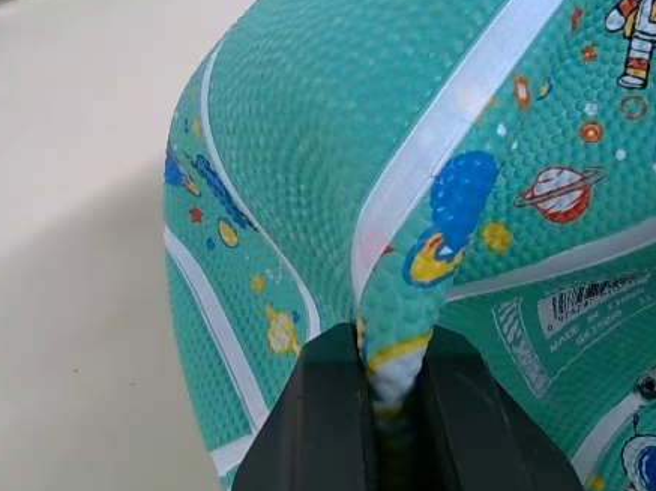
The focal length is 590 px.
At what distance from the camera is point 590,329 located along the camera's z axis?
14.1 centimetres

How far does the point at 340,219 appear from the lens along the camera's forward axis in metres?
0.09

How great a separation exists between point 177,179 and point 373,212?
0.262 feet

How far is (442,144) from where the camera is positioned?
0.08 metres

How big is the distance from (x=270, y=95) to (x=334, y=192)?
2.8 centimetres

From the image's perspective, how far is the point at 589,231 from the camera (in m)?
0.12

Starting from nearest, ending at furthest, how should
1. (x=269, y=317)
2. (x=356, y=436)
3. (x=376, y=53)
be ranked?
1. (x=356, y=436)
2. (x=376, y=53)
3. (x=269, y=317)

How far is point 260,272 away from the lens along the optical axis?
4.96 inches

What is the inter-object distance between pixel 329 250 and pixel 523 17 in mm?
43

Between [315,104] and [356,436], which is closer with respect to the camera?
[356,436]

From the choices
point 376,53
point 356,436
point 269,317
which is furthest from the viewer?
point 269,317

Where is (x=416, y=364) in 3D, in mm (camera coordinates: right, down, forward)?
(11, 15, 72)

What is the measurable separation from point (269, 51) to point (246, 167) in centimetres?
2.1

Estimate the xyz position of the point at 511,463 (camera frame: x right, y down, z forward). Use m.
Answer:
(0.020, 0.023, 0.062)

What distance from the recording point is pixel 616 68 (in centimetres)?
11.8

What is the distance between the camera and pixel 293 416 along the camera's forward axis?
6.5 cm

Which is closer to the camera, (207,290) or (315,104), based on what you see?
(315,104)

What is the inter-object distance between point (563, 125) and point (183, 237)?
9.0 centimetres

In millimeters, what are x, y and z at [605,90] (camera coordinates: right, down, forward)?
(55, -31, 118)

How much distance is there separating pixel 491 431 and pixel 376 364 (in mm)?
16

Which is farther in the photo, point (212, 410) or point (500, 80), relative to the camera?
point (212, 410)

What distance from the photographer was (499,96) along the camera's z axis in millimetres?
79

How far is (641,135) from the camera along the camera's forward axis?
0.12 meters
